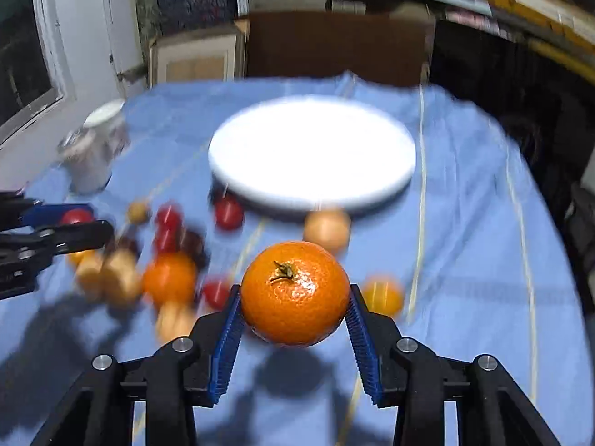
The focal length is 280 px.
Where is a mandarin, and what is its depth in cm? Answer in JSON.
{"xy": [295, 288], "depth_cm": 10.0}
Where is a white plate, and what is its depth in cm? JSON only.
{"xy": [293, 152], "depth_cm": 36.5}
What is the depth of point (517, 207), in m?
0.272
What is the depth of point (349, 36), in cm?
103.7
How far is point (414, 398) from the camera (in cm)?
5.1
